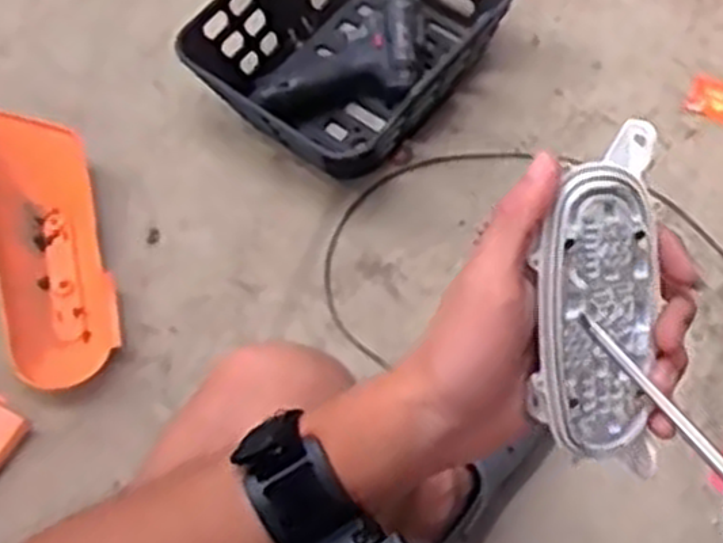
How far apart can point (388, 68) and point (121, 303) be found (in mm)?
386

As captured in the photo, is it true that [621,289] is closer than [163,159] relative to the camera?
Yes

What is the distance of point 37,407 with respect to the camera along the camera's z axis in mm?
1008

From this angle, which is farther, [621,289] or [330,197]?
[330,197]

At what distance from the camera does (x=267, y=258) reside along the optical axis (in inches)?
42.06

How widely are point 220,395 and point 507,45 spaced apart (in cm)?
76.8

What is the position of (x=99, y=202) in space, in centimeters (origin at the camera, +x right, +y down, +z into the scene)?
(-29.0, -7.7, 113.0)

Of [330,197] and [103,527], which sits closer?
[103,527]

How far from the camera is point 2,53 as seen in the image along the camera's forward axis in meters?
1.26

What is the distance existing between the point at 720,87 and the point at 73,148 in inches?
28.65

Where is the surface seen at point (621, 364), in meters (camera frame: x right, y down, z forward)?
(0.110, 0.039, 0.417)

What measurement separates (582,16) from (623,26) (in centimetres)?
5.2

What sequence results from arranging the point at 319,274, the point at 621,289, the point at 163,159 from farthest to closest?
the point at 163,159
the point at 319,274
the point at 621,289

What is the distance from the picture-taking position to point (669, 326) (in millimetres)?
417

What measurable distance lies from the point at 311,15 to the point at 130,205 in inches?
12.03

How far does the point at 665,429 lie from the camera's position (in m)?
0.43

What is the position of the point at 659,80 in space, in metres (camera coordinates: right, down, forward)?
(0.341, -0.217, 1.114)

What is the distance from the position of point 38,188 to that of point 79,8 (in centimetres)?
29.1

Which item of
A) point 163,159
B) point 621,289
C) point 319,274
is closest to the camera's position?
point 621,289

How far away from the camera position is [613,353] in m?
0.42

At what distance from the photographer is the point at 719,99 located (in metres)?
1.10

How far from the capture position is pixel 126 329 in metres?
1.04

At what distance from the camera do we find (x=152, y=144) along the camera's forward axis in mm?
1174
